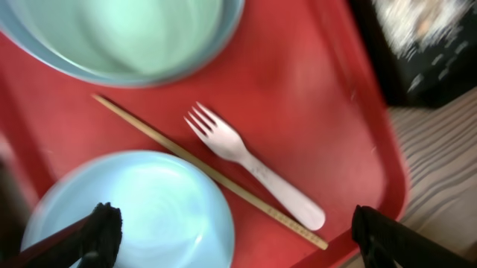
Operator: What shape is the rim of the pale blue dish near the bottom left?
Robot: round or oval
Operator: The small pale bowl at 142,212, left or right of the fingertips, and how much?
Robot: 7.6 centimeters to the left, more or less.
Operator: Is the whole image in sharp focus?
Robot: no, parts are blurry
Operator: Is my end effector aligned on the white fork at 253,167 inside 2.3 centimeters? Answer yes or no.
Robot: No
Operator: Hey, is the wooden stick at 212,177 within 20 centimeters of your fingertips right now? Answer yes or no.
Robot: Yes
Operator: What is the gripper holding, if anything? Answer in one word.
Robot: nothing
